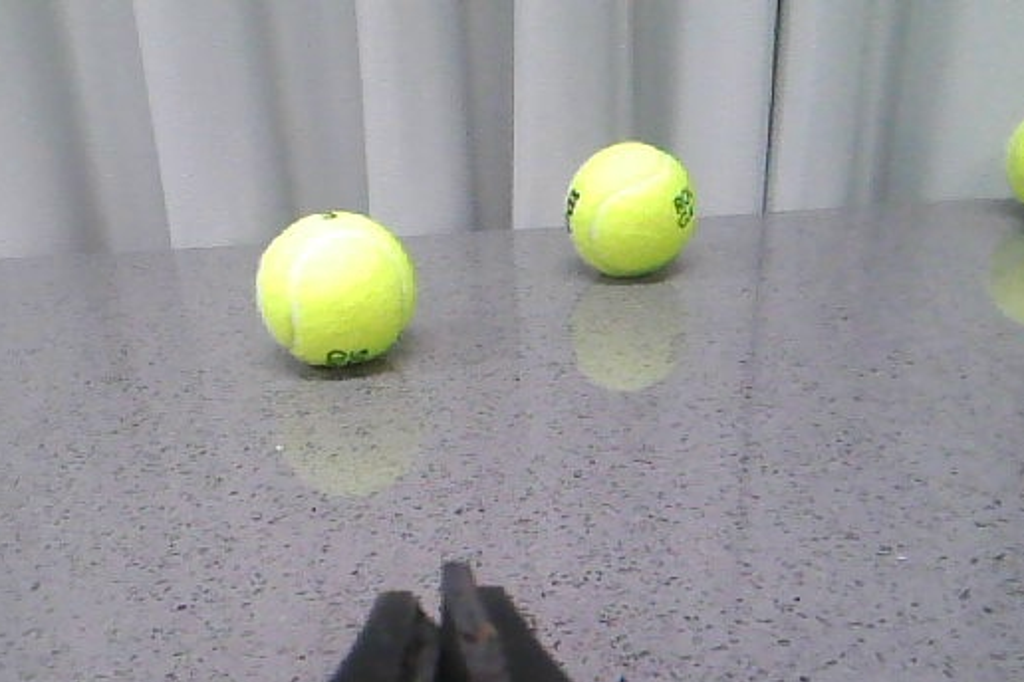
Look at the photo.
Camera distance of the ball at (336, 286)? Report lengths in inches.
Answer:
16 inches
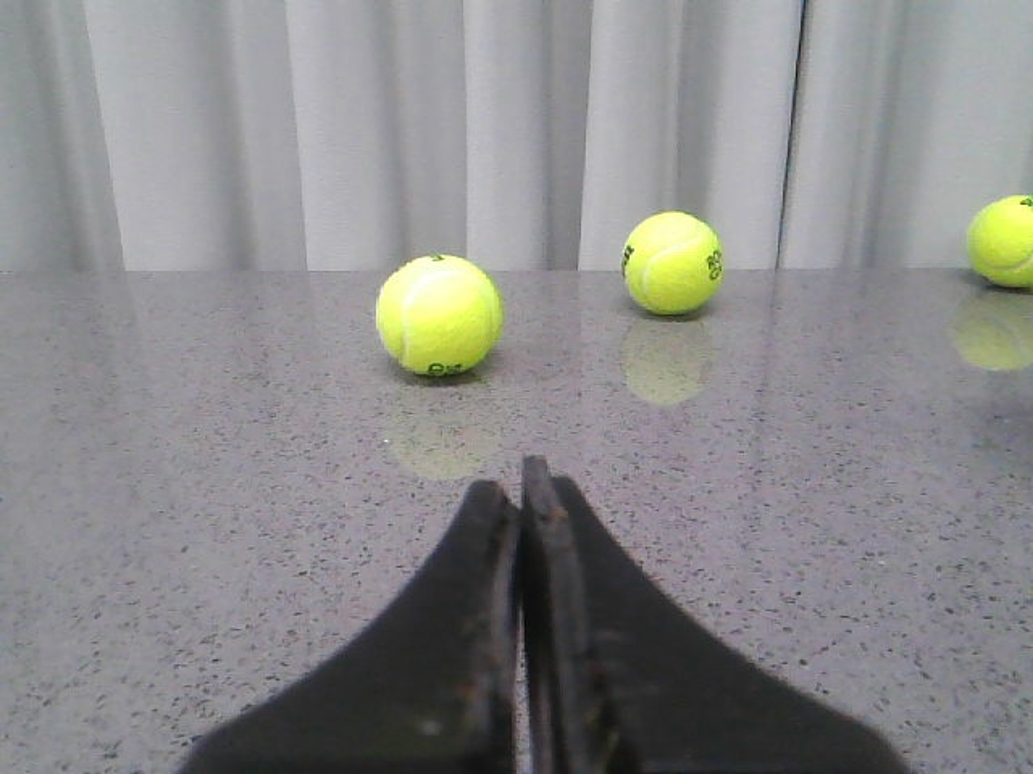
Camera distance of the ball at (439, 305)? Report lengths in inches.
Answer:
17 inches
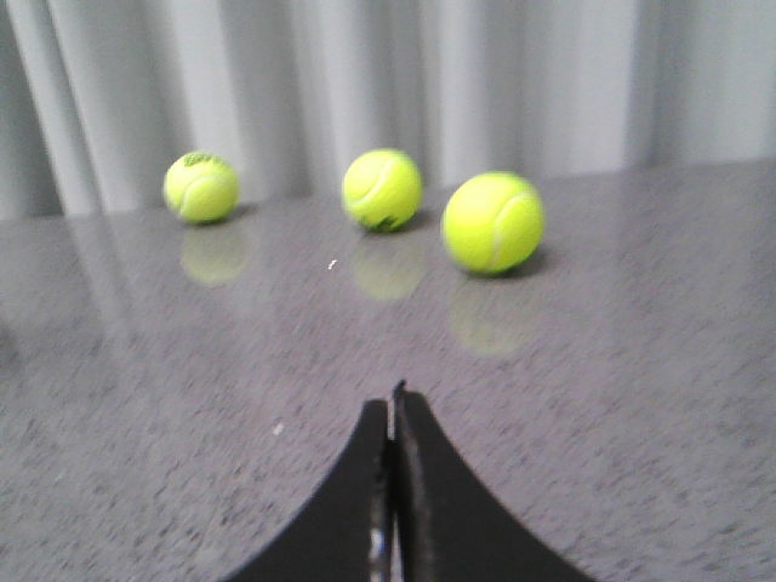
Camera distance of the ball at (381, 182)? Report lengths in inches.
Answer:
20 inches
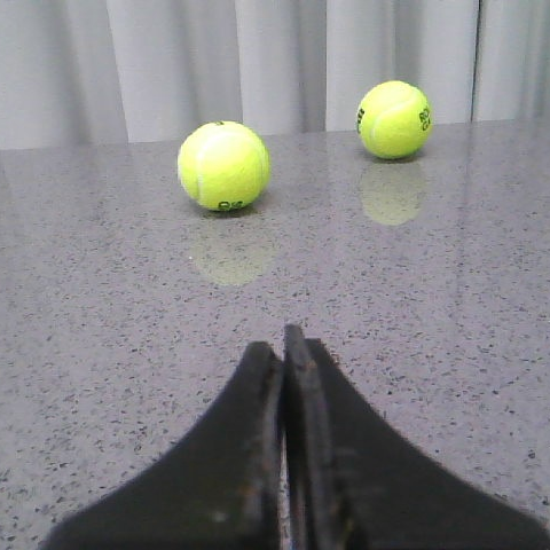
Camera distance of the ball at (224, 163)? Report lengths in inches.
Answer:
16 inches
